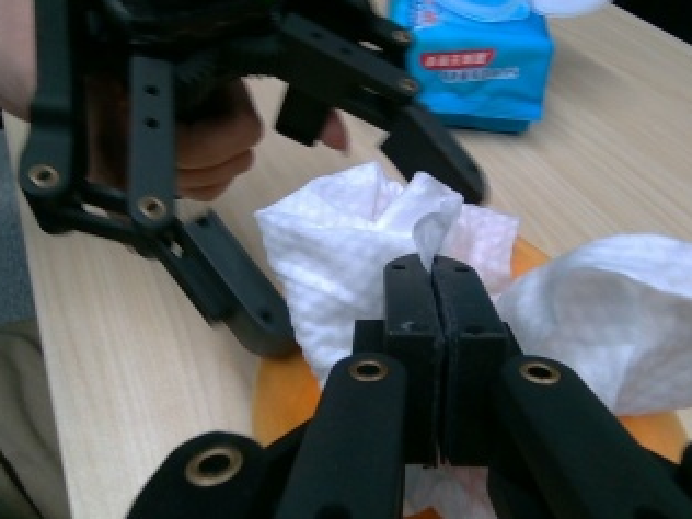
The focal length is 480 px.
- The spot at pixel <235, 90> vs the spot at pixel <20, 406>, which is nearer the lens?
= spot at pixel <235, 90>
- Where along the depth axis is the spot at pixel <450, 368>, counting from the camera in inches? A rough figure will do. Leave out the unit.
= 3
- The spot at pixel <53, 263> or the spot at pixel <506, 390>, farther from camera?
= spot at pixel <53, 263>
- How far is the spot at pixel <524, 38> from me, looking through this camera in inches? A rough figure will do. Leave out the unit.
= 12
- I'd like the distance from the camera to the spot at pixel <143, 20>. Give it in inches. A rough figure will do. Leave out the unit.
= 5
